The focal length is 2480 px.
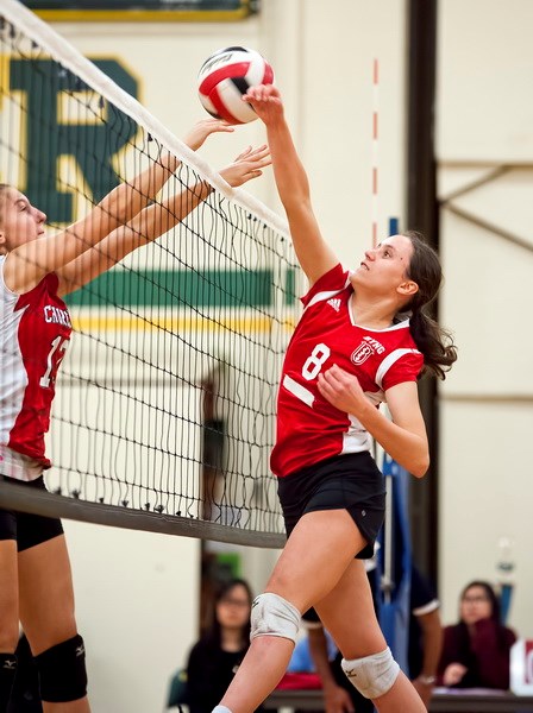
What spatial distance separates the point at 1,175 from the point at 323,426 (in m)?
12.5

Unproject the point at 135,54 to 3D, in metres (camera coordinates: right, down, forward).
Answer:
(-1.12, -2.58, 21.18)

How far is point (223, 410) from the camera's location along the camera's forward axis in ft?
61.6

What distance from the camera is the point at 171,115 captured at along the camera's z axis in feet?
68.9

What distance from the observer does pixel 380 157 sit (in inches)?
817

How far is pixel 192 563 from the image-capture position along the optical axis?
64.9 ft

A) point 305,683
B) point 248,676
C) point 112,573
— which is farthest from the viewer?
point 112,573

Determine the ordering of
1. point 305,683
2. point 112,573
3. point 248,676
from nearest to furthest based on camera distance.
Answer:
1. point 248,676
2. point 305,683
3. point 112,573

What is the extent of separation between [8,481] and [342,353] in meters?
1.29

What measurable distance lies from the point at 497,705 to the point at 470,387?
6.02 m

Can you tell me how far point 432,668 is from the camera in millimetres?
14652

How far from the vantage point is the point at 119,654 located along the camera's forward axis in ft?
65.0

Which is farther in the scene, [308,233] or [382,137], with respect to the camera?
[382,137]

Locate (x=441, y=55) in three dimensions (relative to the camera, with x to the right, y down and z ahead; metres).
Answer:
(1.48, -2.54, 20.86)

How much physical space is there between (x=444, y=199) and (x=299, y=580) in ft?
42.0

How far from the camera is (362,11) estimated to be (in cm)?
2086

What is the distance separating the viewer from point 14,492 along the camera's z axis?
7771 mm

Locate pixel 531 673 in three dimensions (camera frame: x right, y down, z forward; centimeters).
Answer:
(172, 206, 1614)

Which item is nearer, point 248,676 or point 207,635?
point 248,676

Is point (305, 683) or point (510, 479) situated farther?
point (510, 479)

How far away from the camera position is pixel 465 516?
68.1ft

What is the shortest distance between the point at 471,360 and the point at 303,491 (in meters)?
12.2

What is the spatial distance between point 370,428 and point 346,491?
33 cm
